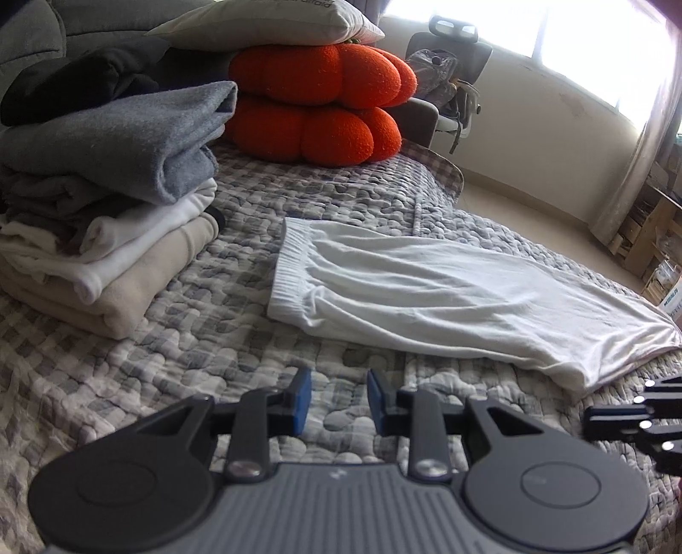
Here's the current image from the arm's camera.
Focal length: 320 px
Question: Which is farther out, the spot at (x=201, y=340) or the white garment at (x=448, y=293)?
(A) the white garment at (x=448, y=293)
(B) the spot at (x=201, y=340)
Answer: (A)

Question: Which has more distance from the camera: the spot at (x=169, y=127) or the quilted bed cover at (x=204, y=341)?
(A) the quilted bed cover at (x=204, y=341)
(B) the spot at (x=169, y=127)
Answer: (A)

Question: Between the white garment at (x=448, y=293) and the quilted bed cover at (x=204, y=341), what's the distance?
(A) 7.2 inches
(B) 10.6 inches
Answer: (A)

Question: How far away from the viewer does the spot at (x=94, y=420) sit?
(A) 9.4 inches
(B) 2.9 inches
(C) 5.2 inches
(D) 1.6 inches
Answer: (C)

Question: If I drew a straight line from the spot at (x=225, y=421) to the spot at (x=94, y=420), how long would it be?
(A) 4.6 inches
(B) 2.7 inches
Answer: (A)

Question: Check the photo: how much farther is the spot at (x=599, y=286) than the spot at (x=305, y=308)?
(A) 5.3 inches
(B) 1.4 inches
(C) 2.7 inches
(D) 10.4 inches
Answer: (A)

Question: Camera distance of the spot at (x=225, y=421)?
(A) 6.5 inches
(B) 3.4 inches
Answer: (B)

